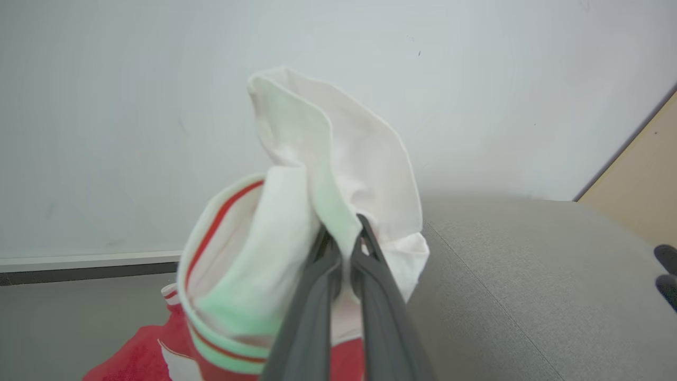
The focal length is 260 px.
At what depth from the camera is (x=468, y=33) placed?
538mm

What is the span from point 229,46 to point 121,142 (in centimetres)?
23.9

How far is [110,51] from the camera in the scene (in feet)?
1.113

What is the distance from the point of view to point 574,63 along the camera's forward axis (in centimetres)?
71.2

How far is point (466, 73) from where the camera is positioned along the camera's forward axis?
1.977ft

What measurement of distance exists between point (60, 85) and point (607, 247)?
3.698ft

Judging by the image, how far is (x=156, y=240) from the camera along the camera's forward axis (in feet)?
1.814

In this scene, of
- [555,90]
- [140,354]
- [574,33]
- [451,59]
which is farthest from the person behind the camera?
[555,90]

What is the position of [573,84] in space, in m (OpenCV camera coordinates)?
(0.732, -0.368, 0.770)

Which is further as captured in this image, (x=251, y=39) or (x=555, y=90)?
(x=555, y=90)

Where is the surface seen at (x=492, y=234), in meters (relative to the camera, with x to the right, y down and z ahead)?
(0.317, 0.068, 0.527)

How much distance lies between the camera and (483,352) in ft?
1.313

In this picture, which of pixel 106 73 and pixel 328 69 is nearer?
pixel 106 73

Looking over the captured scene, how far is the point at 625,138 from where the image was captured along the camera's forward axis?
1098 millimetres

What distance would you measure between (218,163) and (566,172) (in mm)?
1297

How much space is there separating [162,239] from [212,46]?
413mm

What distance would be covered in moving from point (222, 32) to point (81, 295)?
592mm

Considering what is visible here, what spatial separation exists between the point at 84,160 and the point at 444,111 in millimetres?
745

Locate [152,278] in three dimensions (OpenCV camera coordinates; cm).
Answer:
(-43.8, 17.9, 59.1)

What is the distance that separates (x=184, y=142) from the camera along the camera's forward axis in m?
0.453

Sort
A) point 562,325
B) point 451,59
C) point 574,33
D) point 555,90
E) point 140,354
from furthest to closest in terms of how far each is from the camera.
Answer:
point 555,90 > point 574,33 > point 451,59 > point 562,325 > point 140,354

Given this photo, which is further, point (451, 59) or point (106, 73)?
point (451, 59)

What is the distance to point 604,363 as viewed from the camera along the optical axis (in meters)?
0.348
